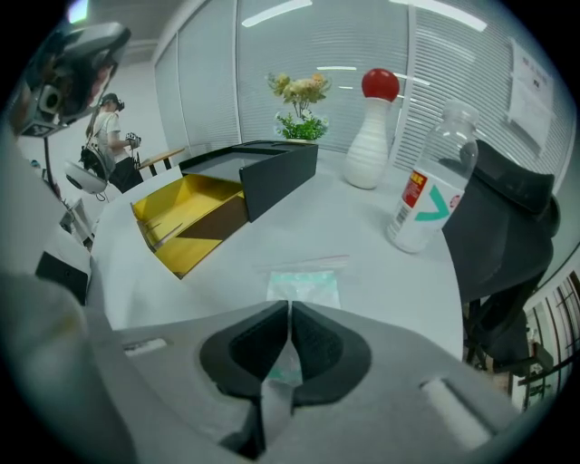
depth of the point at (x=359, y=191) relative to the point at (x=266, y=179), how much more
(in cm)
9.5
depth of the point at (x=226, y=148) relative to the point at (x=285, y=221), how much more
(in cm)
9.3
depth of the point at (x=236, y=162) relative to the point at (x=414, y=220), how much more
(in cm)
10.4
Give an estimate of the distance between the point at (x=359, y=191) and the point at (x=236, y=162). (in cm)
26.7
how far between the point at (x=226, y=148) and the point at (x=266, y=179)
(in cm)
21.3
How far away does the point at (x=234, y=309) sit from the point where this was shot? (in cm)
10.9
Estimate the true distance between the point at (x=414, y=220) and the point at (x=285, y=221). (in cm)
16.8
